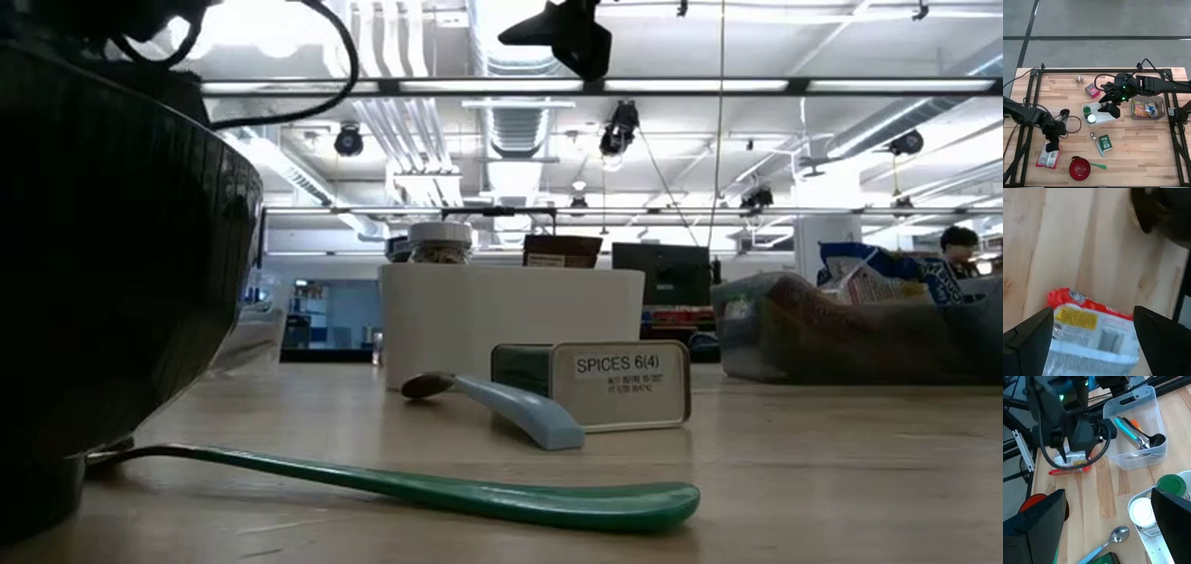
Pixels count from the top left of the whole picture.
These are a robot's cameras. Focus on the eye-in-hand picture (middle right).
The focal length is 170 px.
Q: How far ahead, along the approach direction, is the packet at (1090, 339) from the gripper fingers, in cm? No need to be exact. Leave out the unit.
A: 2
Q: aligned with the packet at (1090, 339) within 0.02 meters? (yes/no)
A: no
